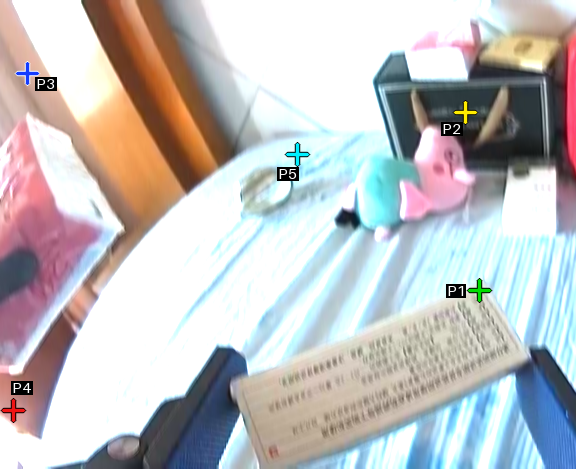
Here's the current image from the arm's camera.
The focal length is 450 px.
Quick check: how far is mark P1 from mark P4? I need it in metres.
2.199 m.

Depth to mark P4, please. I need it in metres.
1.679 m.

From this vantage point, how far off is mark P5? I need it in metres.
0.954 m.

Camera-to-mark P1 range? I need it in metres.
0.106 m.

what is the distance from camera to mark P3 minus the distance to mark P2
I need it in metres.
0.862 m.

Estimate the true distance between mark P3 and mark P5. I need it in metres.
1.279 m.

